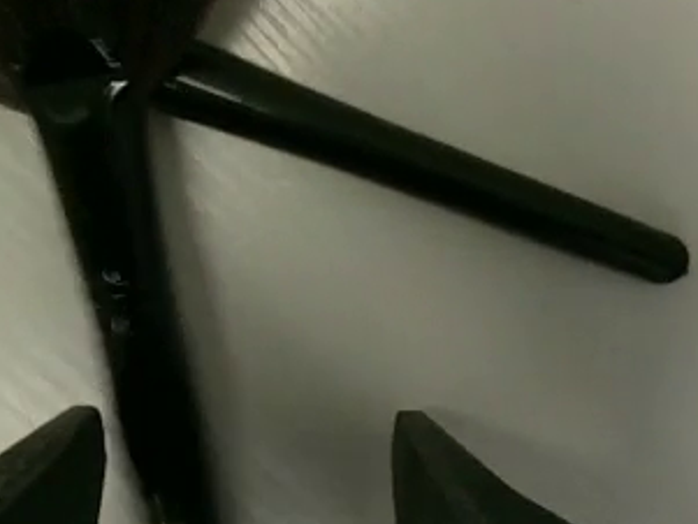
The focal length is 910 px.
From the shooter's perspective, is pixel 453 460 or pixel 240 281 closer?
pixel 453 460

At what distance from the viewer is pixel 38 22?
12.1 centimetres

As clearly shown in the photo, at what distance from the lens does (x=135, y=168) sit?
0.437ft

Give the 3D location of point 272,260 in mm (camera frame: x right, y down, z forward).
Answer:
(-12, 0, 146)

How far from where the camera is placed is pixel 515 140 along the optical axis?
0.141 metres

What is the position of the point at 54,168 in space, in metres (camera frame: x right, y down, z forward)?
(-0.043, -0.014, 0.130)

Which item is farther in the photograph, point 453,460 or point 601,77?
point 601,77

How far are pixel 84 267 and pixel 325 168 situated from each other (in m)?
0.040

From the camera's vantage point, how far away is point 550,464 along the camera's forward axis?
151 mm

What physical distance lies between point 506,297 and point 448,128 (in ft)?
0.092

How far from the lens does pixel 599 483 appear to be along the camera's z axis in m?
0.151

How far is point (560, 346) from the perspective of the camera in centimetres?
14.7

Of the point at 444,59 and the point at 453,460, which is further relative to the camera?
the point at 444,59

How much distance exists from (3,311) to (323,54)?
0.068 meters

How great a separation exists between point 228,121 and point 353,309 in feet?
0.117

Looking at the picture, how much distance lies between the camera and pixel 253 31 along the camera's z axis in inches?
5.47

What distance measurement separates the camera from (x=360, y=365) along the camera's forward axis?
5.86 inches

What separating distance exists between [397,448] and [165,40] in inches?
2.68

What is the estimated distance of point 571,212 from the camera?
5.44 inches

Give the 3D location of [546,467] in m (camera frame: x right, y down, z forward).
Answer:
(0.032, 0.034, 0.151)

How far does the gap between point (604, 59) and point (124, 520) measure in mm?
109
